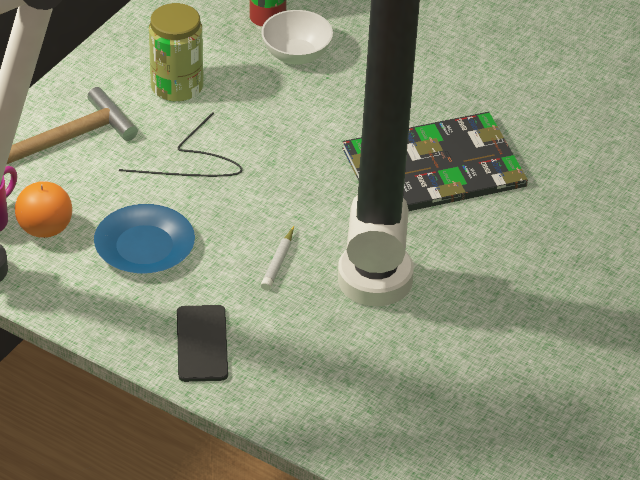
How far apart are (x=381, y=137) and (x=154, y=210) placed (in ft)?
1.51

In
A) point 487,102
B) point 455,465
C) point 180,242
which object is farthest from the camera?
point 487,102

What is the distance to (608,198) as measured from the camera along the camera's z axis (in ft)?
12.28

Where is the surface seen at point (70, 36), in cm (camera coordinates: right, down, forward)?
(-43.8, -35.8, 439.0)

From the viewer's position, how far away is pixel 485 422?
3.41 meters

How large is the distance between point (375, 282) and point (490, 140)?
0.38 meters

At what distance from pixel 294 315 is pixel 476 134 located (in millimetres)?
469

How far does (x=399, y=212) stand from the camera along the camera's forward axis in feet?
11.45

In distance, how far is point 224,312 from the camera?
354.3 cm

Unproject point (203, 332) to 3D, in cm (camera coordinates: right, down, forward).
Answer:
(-16.4, 13.0, 351.4)

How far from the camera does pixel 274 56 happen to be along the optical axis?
393.9 centimetres

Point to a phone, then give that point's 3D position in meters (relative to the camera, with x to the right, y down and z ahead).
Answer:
(202,343), at (-0.165, 0.145, 3.498)

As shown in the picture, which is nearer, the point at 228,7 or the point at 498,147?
the point at 498,147

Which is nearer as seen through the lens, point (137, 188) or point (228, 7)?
point (137, 188)

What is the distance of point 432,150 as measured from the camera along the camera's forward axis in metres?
3.79

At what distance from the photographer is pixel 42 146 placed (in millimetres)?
3781

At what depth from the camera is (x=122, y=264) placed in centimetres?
360.3

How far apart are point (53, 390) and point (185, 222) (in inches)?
40.14
